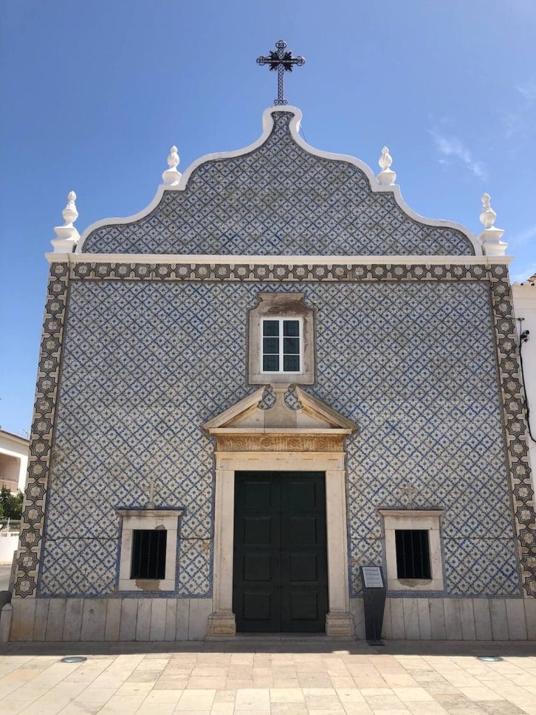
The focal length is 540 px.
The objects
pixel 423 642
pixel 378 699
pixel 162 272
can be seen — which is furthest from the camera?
pixel 162 272

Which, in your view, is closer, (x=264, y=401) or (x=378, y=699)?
(x=378, y=699)

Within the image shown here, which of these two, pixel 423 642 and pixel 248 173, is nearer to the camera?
pixel 423 642

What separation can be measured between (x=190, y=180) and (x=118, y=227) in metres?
1.65

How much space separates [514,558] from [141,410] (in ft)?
21.3

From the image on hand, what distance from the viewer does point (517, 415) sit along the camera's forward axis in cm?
917

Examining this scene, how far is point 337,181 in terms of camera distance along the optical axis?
1039 cm

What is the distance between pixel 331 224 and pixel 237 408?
3.88 meters

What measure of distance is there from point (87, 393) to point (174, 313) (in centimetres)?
203

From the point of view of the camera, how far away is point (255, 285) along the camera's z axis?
9.79 metres

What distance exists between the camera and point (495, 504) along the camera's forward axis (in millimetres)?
8844

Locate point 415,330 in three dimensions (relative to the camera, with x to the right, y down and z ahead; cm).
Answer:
(261, -48, 962)

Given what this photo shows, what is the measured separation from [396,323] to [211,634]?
5910mm

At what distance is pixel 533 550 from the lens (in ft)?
28.2

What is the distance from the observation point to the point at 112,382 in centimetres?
936

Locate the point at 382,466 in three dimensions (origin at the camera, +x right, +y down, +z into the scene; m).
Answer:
(1.89, 1.80, 9.02)

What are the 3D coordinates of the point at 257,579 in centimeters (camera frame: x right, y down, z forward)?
(-16, 351, 862)

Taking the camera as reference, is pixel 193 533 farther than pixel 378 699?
Yes

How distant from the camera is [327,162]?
1051 cm

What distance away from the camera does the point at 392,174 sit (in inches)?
408

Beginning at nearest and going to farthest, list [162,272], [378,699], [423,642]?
1. [378,699]
2. [423,642]
3. [162,272]

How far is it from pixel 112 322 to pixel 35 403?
1.87 m

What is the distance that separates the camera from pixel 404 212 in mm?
10188
